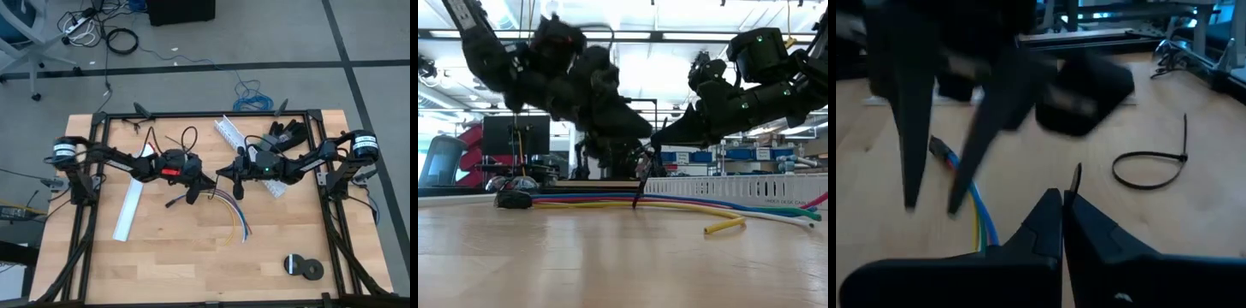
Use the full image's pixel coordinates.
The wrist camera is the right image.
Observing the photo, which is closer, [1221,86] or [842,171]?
[842,171]

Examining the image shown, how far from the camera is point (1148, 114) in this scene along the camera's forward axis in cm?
37.8

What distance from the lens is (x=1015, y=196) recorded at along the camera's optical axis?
0.261 meters

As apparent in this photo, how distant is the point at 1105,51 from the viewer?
0.547 metres

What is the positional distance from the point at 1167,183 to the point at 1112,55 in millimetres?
359

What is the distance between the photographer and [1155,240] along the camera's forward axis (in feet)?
0.726

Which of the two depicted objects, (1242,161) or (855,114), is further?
(855,114)

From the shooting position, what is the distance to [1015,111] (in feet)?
0.471

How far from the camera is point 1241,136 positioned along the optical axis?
33.6cm

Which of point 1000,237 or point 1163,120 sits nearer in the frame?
point 1000,237

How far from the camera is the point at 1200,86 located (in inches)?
17.48

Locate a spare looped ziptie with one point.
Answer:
[1149, 167]

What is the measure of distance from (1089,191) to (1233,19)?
1.584 metres

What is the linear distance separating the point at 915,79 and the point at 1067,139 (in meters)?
0.224

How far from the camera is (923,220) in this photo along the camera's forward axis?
23.8cm

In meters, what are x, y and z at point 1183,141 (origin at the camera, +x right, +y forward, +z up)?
(0.164, 0.328, 0.014)

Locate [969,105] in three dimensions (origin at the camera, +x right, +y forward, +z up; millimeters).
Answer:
(-106, 404, 70)

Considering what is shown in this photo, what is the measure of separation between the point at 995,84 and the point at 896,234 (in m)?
0.162
